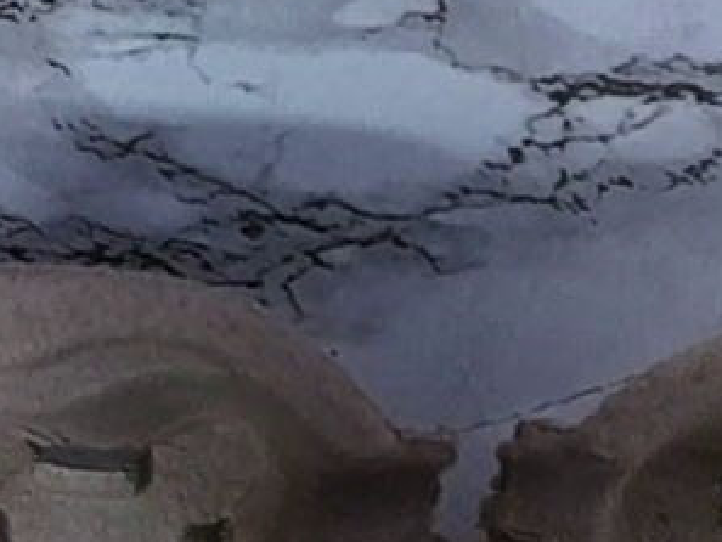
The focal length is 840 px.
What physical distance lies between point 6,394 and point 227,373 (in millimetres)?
27

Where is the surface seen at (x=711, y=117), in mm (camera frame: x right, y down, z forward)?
(61, -26, 135)

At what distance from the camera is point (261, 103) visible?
5.31 inches

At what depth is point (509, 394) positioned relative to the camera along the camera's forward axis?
0.14 meters

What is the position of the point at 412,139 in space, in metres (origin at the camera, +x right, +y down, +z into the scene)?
(0.008, -0.021, 0.135)

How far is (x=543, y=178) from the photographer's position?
0.444 ft

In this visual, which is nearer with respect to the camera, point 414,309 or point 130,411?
point 130,411

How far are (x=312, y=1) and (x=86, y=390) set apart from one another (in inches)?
2.97

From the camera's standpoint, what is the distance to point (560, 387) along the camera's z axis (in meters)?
0.14

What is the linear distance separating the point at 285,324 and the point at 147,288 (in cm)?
4.7

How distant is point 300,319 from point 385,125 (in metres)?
0.03

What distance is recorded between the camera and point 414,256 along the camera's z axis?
5.33 inches

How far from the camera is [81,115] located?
0.443ft

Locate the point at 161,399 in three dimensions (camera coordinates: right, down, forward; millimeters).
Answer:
(-25, 16, 102)

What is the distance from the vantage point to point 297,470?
4.12 inches

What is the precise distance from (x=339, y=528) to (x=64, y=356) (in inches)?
1.55

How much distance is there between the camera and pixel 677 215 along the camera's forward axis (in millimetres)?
135

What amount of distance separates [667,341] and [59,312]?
9.7cm

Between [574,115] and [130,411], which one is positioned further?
[574,115]

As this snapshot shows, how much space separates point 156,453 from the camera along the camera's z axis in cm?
12.1

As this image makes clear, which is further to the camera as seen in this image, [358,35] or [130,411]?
[358,35]
